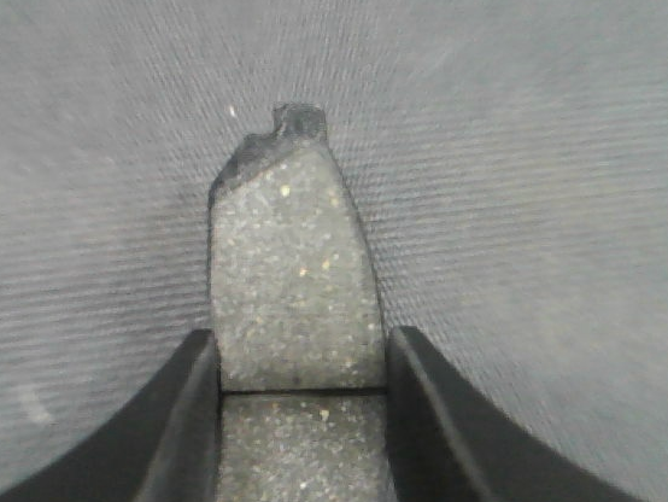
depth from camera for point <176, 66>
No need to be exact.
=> 6 inches.
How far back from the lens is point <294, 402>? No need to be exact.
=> 5 inches.
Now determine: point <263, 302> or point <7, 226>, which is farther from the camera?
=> Point <7, 226>.
